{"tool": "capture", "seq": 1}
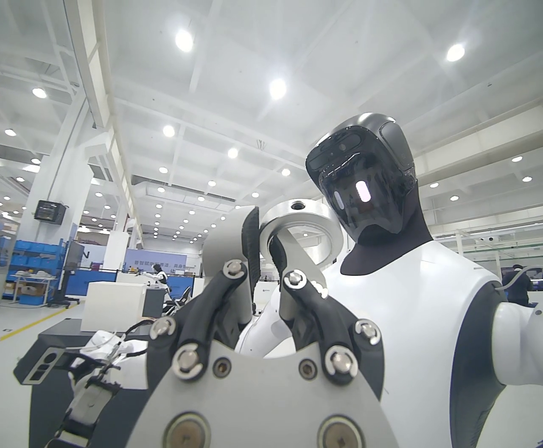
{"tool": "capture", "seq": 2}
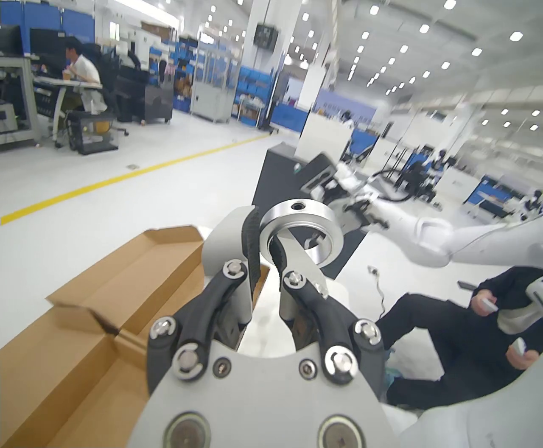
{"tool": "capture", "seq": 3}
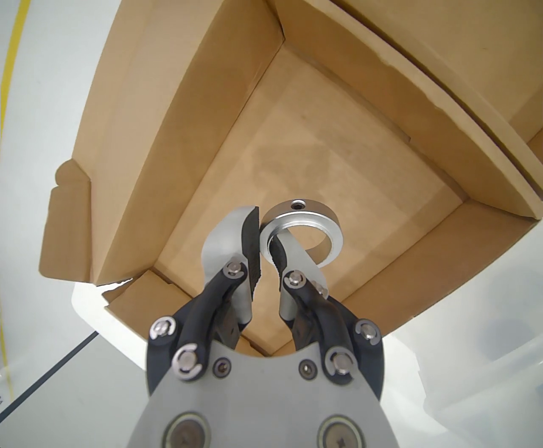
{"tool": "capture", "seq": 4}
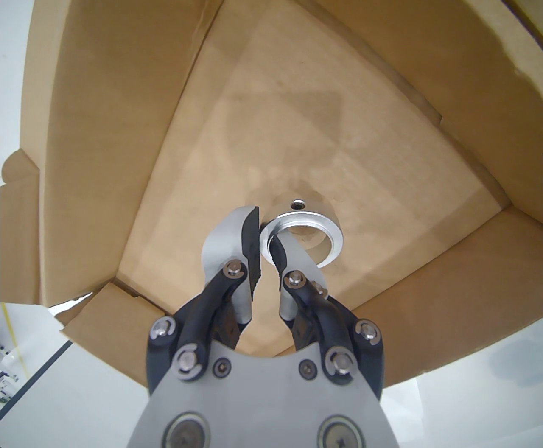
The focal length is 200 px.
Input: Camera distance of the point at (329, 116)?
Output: 0.4 feet
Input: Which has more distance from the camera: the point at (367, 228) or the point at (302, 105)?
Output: The point at (367, 228)
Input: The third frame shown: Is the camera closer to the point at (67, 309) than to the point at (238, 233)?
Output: No
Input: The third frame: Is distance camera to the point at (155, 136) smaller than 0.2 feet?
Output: No
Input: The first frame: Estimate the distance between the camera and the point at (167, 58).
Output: 12.4 feet
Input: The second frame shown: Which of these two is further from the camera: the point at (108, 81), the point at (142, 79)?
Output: The point at (142, 79)
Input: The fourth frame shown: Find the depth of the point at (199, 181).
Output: 0.5 feet
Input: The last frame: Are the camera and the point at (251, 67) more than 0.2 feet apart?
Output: Yes
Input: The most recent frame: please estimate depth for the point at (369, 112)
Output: 0.4 feet
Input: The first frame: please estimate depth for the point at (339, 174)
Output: 1.2 feet
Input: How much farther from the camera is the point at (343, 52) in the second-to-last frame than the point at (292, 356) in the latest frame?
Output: 0.2 feet
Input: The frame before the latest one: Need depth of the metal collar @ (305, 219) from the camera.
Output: 0.3 feet
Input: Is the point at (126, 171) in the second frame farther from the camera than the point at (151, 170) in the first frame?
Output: No
